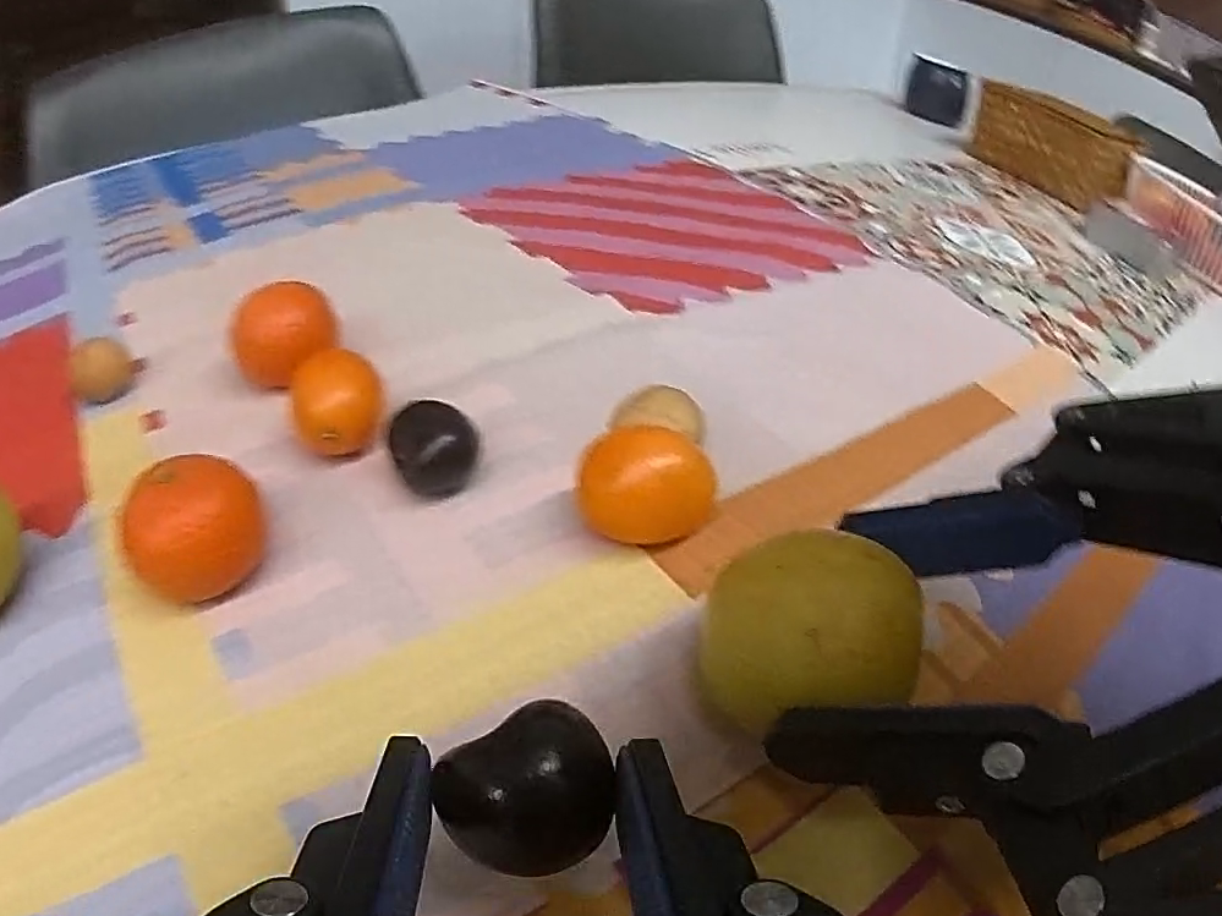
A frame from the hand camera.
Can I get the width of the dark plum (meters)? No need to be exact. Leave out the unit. 0.03
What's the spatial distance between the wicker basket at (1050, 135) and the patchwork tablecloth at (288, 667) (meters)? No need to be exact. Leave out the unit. 0.82
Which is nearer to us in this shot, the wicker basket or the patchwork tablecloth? patchwork tablecloth
